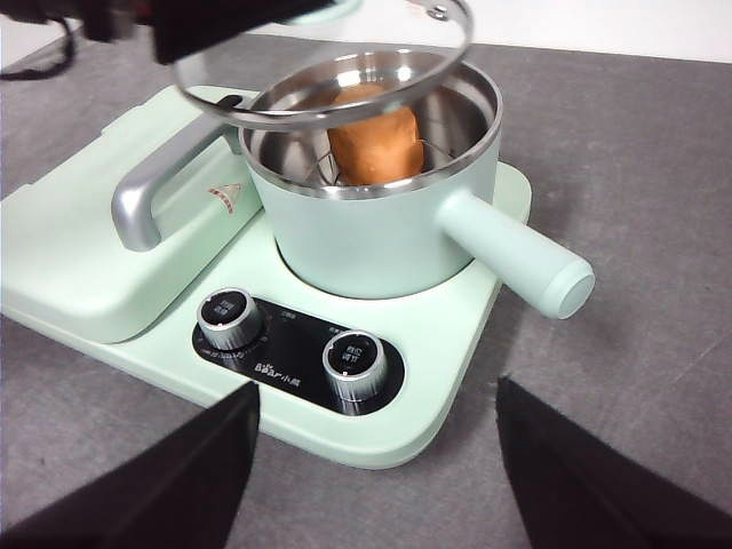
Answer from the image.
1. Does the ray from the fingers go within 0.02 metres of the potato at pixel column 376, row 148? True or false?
false
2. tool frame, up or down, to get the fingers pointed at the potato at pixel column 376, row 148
up
